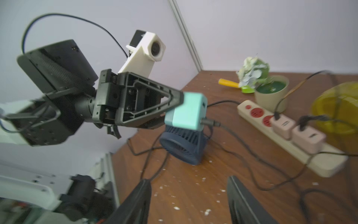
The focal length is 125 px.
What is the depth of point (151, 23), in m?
0.66
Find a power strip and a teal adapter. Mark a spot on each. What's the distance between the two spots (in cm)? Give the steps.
Power strip: pixel (244, 108), depth ≈ 39.2 cm
Teal adapter: pixel (186, 110), depth ≈ 15.2 cm
Difference across the image ≈ 18.9 cm
Depth difference = 39.2 - 15.2 = 24.0 cm
Distance = √(difference across the image² + depth difference²) = √(18.9² + 24.0²) = 30.5 cm
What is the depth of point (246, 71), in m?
0.34
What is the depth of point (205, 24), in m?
0.64
